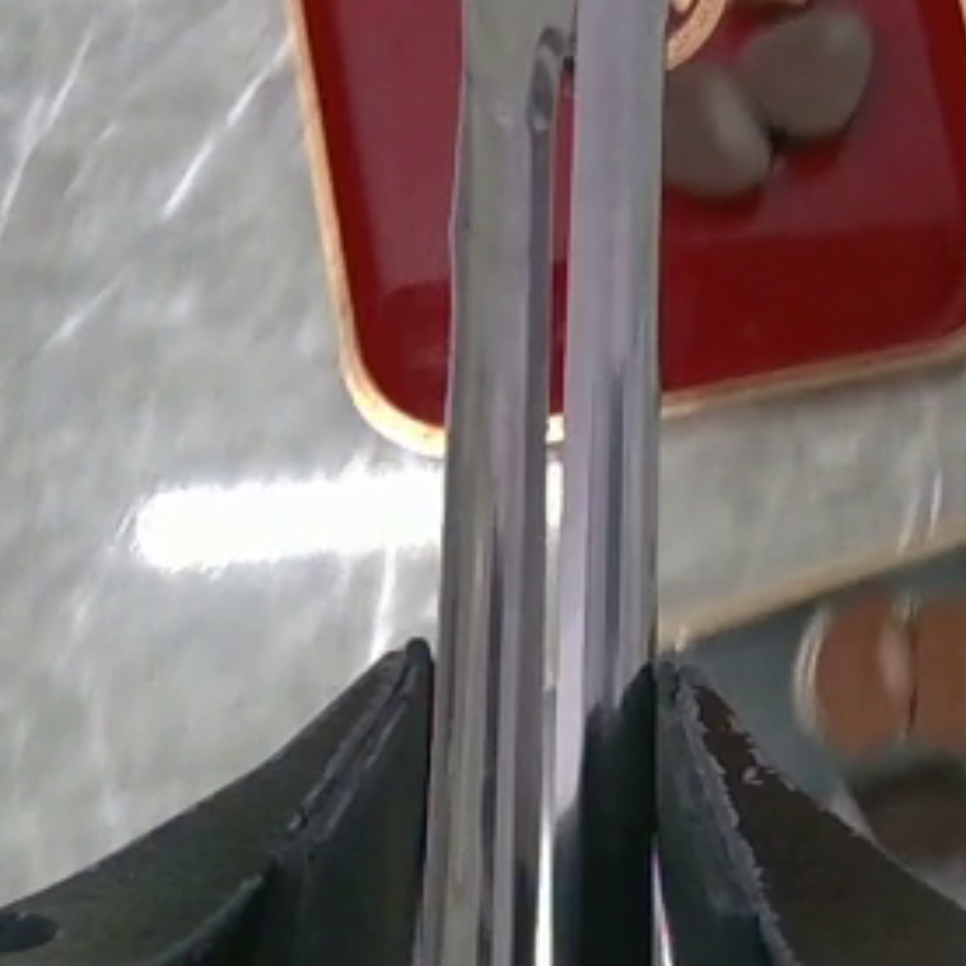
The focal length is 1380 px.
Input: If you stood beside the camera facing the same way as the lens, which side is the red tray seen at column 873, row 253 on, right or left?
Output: right
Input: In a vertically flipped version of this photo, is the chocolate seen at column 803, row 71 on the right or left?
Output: right
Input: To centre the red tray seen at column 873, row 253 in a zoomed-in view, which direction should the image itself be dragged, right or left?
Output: left
